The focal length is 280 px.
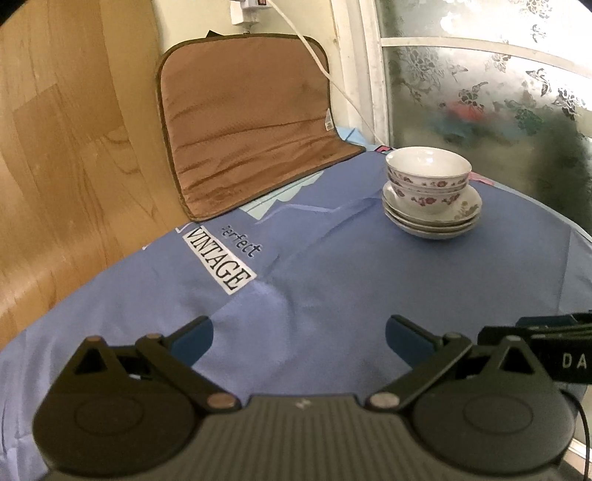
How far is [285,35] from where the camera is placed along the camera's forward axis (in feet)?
1.320

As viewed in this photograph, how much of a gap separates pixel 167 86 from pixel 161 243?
0.797ft

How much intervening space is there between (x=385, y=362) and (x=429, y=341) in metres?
0.083

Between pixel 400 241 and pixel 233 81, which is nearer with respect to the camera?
pixel 400 241

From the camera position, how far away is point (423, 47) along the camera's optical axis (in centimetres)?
40.5

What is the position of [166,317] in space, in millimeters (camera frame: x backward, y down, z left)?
(-233, 62, 131)

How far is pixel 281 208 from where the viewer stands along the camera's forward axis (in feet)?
1.103

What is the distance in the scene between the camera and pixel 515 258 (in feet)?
0.718

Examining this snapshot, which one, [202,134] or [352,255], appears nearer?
[352,255]

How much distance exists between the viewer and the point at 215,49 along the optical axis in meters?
0.339

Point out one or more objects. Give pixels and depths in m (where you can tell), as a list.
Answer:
- frosted flowered window (481,85)
- white cable (314,55)
- brown padded mat (244,122): 0.434 m

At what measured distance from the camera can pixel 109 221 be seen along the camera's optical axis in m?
0.359

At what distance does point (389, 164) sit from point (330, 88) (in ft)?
1.380

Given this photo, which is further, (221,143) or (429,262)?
(221,143)

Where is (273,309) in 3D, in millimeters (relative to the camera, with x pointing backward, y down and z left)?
(-220, 47, 24)

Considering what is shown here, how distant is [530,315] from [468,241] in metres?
0.106

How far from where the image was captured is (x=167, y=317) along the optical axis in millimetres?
233

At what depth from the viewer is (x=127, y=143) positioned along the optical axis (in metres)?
0.338
